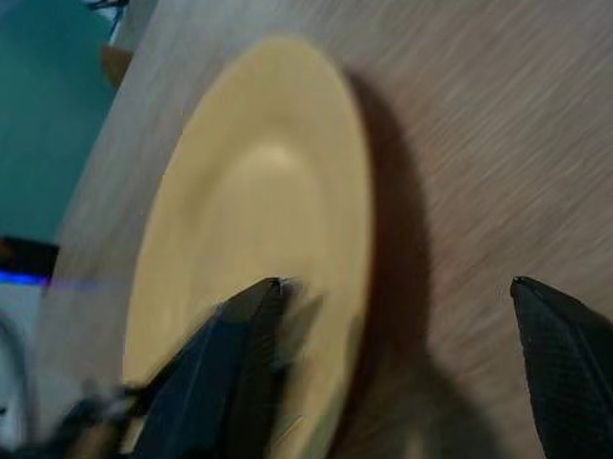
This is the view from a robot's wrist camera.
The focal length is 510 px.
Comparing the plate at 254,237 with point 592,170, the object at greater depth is the plate at 254,237.
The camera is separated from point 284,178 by 197 millimeters.
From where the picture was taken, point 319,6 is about 223 millimeters away.
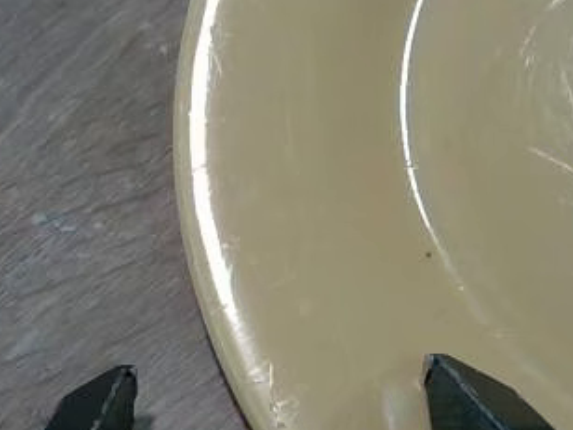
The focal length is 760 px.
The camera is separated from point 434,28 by 134 millimeters.
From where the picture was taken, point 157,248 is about 130 millimeters away.
